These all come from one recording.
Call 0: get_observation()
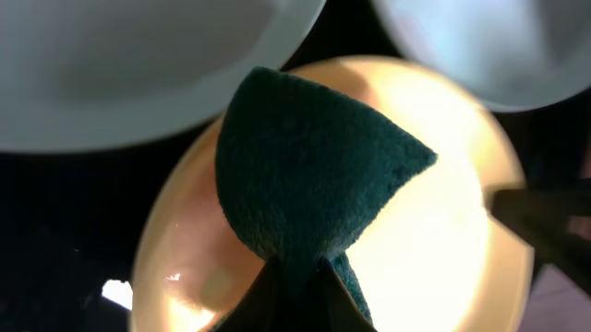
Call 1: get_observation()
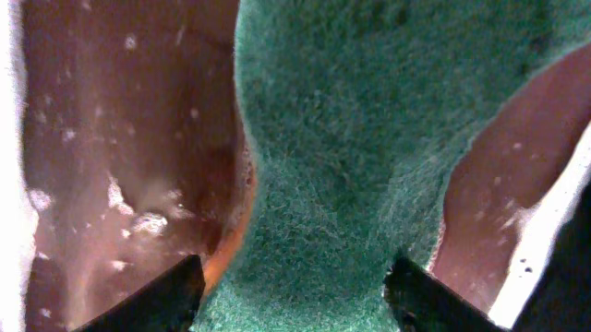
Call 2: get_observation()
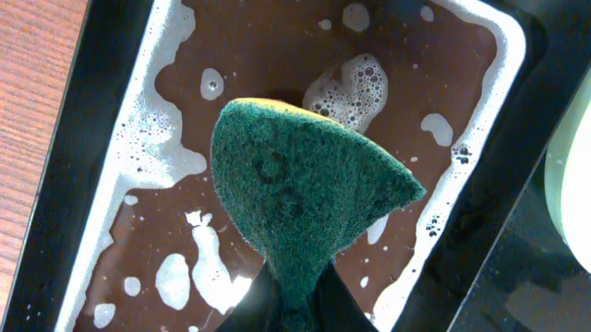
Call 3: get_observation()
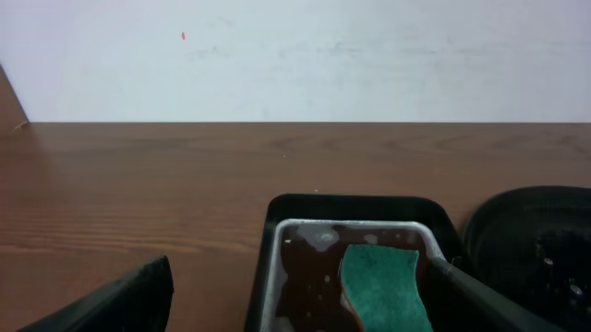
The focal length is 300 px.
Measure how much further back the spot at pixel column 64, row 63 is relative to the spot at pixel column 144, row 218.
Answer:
The spot at pixel column 64, row 63 sits deeper in the scene than the spot at pixel column 144, row 218, by 7.4 inches.
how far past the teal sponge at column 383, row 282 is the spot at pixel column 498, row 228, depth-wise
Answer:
The depth of the spot at pixel column 498, row 228 exceeds that of the teal sponge at column 383, row 282 by 3.7 inches.
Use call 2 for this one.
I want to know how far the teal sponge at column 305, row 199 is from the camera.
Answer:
The teal sponge at column 305, row 199 is at a depth of 3.1 inches.
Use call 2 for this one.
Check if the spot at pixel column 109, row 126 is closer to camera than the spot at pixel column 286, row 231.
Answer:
No.
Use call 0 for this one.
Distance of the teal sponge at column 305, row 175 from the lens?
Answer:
Seen from the camera, the teal sponge at column 305, row 175 lies at a depth of 3.3 inches.
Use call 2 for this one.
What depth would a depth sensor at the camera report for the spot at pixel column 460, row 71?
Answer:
The spot at pixel column 460, row 71 is at a depth of 5.9 inches.
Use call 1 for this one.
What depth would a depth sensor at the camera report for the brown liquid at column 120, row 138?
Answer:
The estimated depth of the brown liquid at column 120, row 138 from the camera is 3.4 inches.
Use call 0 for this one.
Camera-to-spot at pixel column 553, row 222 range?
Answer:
The estimated depth of the spot at pixel column 553, row 222 from the camera is 5.4 inches.
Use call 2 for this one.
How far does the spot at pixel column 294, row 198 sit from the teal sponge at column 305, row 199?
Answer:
A string stretched from the teal sponge at column 305, row 199 to the spot at pixel column 294, row 198 would measure 0.1 inches.
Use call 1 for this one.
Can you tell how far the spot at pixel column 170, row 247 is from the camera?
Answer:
The scene depth at the spot at pixel column 170, row 247 is 3.8 inches.
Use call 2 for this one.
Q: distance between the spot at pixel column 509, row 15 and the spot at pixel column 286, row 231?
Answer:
The distance of the spot at pixel column 509, row 15 from the spot at pixel column 286, row 231 is about 5.9 inches.
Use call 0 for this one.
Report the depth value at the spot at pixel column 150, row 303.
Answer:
The camera is separated from the spot at pixel column 150, row 303 by 4.5 inches.
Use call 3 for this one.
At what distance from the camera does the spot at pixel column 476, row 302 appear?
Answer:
The spot at pixel column 476, row 302 sits 2.7 inches from the camera.
